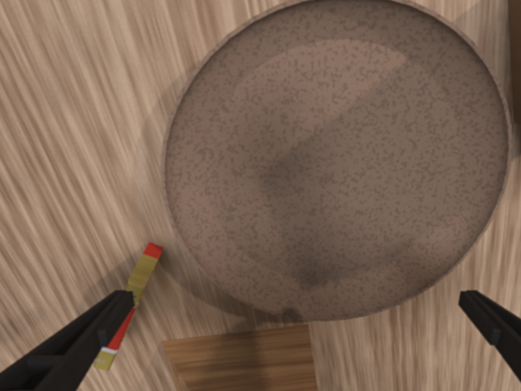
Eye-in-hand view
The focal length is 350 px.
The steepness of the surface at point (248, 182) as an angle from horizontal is 0 deg.
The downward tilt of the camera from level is 65 deg.
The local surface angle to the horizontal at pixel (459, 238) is 43 deg.
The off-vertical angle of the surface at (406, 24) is 52 deg.
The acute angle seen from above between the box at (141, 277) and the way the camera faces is 24 deg.
